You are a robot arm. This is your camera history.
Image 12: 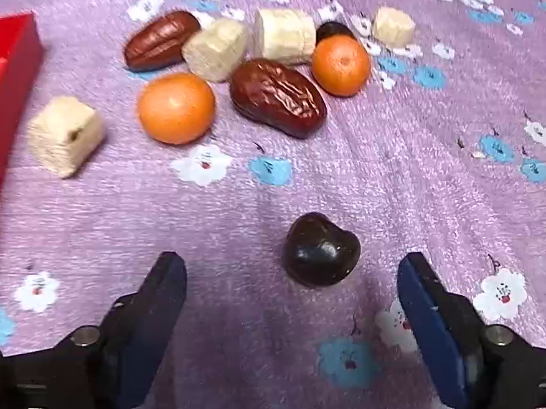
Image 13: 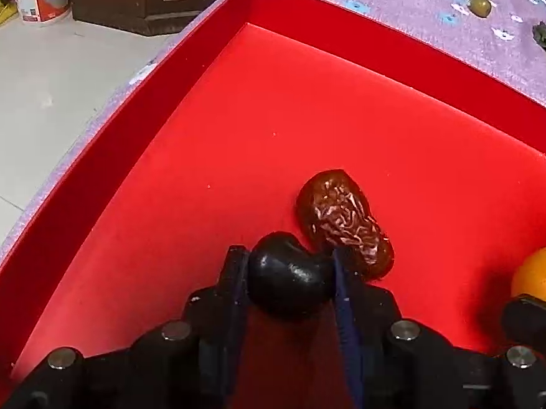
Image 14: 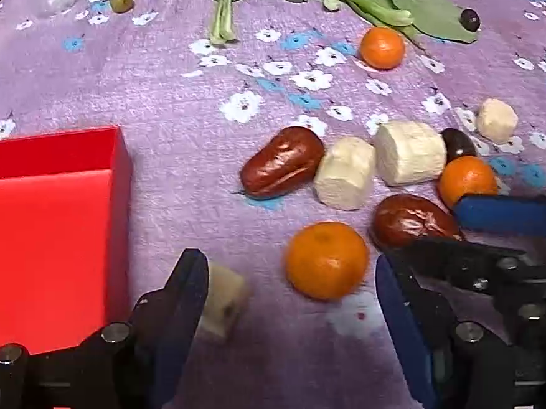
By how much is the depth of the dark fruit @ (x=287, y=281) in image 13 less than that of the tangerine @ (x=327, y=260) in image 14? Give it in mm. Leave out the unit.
44
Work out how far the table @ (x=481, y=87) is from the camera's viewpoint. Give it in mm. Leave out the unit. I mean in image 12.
243
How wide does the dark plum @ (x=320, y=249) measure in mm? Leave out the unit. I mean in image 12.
27
